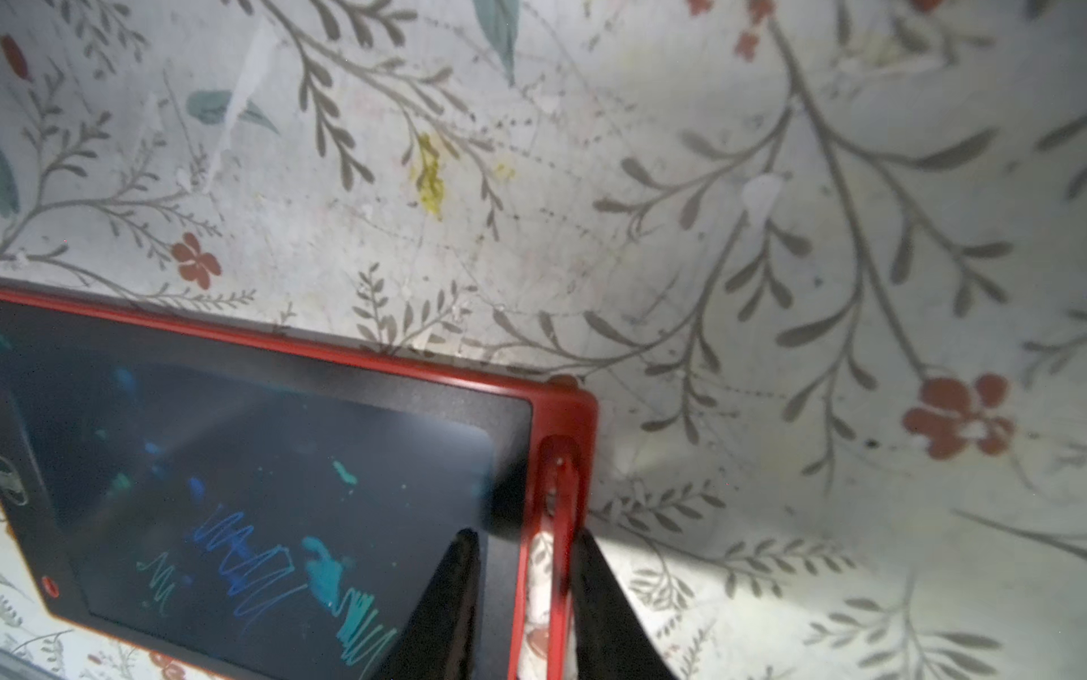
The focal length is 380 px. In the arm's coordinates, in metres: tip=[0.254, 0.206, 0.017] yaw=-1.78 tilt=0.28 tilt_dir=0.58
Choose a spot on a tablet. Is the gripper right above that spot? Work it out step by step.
Tablet: pixel (247, 485)
Going straight down, the gripper lands at: (532, 539)
Gap right in the image: about -0.088 m
Gap up in the image: about 0.001 m
Image right, in the arm's axes = (cos(yaw), sin(yaw)) = (cos(-1.78), sin(-1.78)) = (-0.208, -0.978)
Image up, in the arm's axes = (-sin(yaw), cos(yaw)) = (0.978, -0.208)
Move = gap right * image right + gap up * image up = -0.088 * (-0.208, -0.978) + 0.001 * (0.978, -0.208) = (0.019, 0.086) m
Target = tip + move = (0.254, 0.206) + (0.019, 0.086) = (0.273, 0.292) m
Length of the move = sqrt(0.019^2 + 0.086^2) = 0.088 m
Lined up (within 0.02 m)? 0.088 >= 0.02, so no
